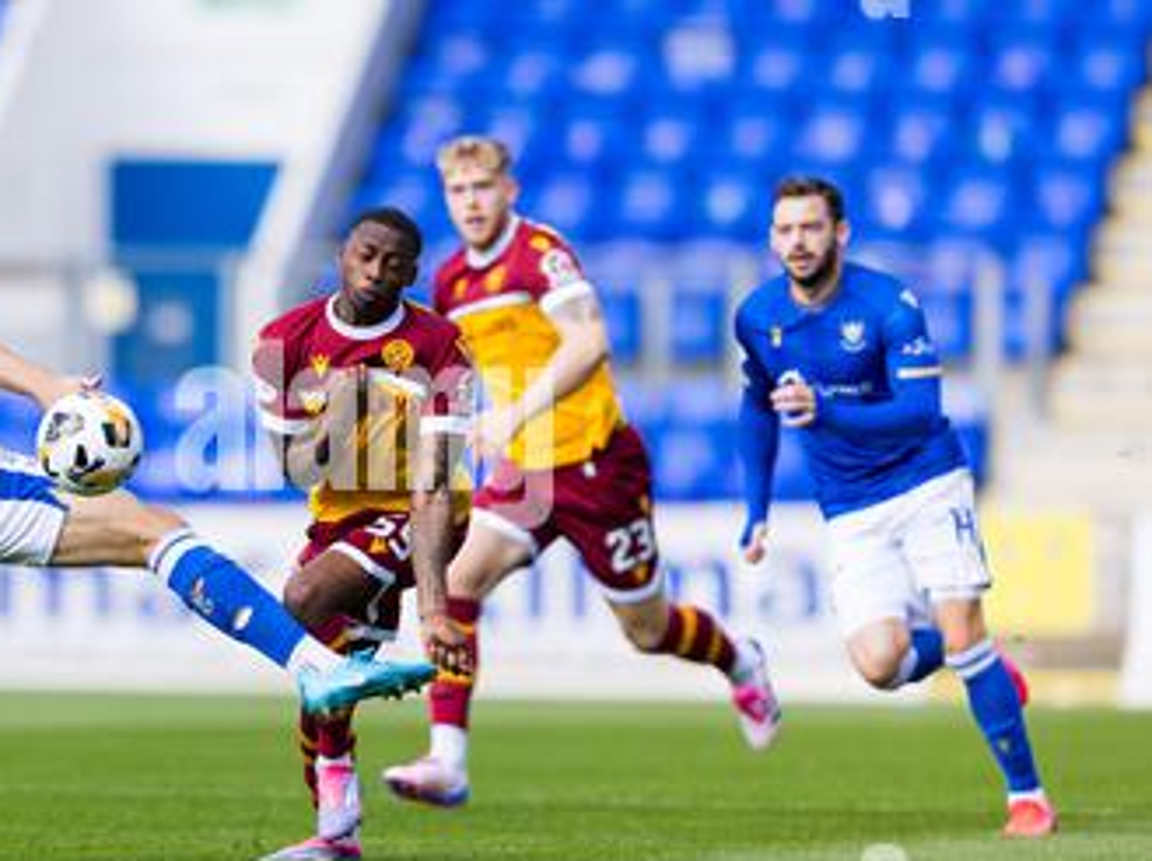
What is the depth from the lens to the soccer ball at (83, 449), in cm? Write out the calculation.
Opposite edges: (35, 445), (144, 445)
Actual size across the view: about 27.5 cm
Size in pixels = 144 - 35 = 109 px
Focal length: about 3790 px
Distance = focal length * actual size / size in pixels = 3790 * 27.5 / 109 = 956.2 cm
